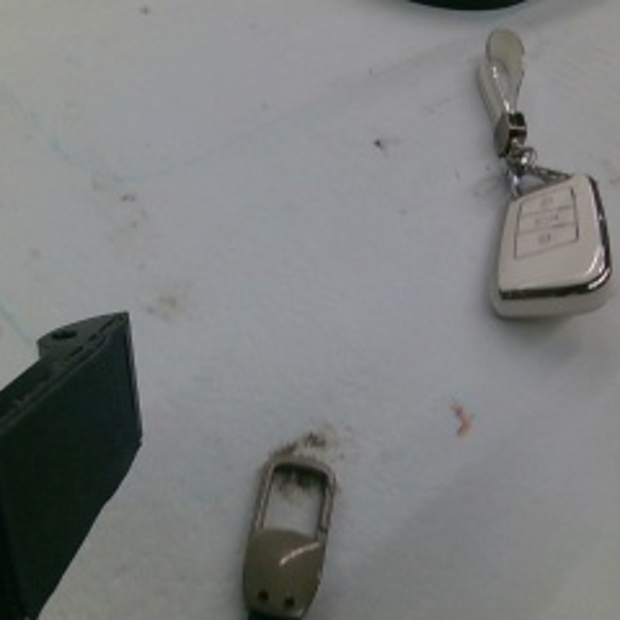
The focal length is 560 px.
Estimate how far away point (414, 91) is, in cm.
28.9
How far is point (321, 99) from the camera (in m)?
0.275
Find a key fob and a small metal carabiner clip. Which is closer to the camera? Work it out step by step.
Key fob: at (554, 272), depth ≈ 19.6 cm
Small metal carabiner clip: at (282, 561), depth ≈ 14.6 cm
Depths: 14.6 < 19.6
Closer to the camera: small metal carabiner clip
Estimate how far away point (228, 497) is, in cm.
16.2
